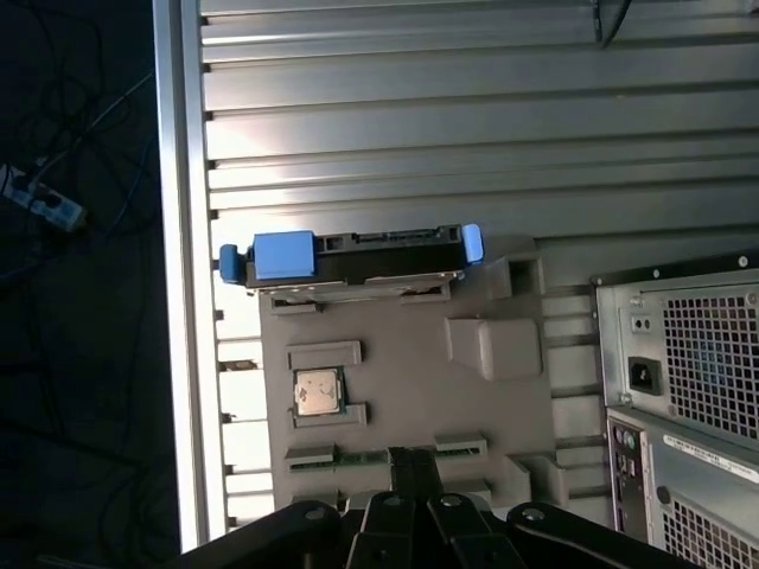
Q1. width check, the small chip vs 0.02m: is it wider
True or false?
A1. True

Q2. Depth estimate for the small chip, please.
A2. 0.348m

